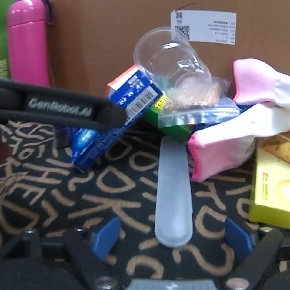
**What distance separates the frosted flat strip at (172, 196) from the spot at (227, 258) (centimetres)? Leave out the unit.**
7.0

**Could you work out the distance between the spot at (197, 8) and the lettered mat at (110, 185) (centimetres)? Leave out the unit.**
22.4

**Determine whether the zip bag at (195, 109) is positioned farther from the camera than the yellow box at (286, 199).**
yes

